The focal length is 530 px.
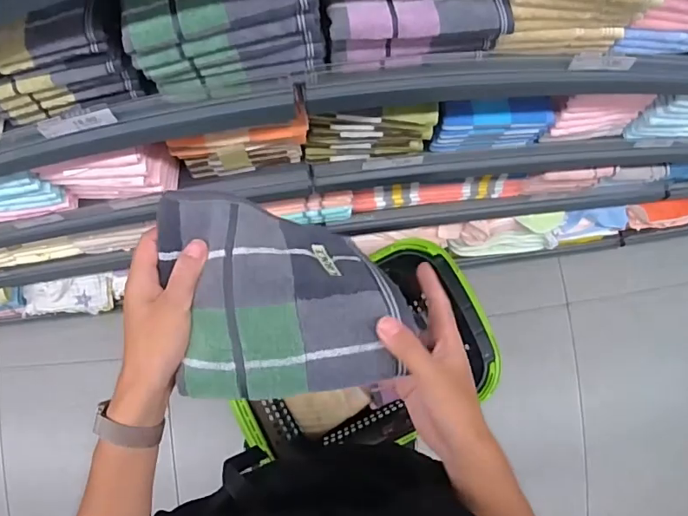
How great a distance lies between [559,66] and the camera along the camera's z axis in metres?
0.643

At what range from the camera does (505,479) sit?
1.241 ft

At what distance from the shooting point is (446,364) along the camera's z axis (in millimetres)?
387

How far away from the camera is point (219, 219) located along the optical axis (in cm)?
40.6

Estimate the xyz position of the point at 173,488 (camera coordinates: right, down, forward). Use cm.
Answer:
(-46.7, 65.3, 134.1)

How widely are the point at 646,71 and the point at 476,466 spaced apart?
60.9 cm

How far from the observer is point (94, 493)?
0.360 meters

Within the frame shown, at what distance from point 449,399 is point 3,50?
1.730 ft

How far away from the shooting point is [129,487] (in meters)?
0.371

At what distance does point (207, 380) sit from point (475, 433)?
206 mm

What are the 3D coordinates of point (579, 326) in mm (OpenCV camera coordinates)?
(730, 200, 1510)

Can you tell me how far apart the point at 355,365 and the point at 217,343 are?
0.103 m

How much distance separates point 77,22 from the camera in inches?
16.92

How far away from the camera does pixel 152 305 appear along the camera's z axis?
14.88 inches

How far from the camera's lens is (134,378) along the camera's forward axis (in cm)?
36.9

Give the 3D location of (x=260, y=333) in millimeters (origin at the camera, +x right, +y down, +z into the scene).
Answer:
(-61, 55, 383)

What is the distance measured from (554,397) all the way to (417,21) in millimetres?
1280
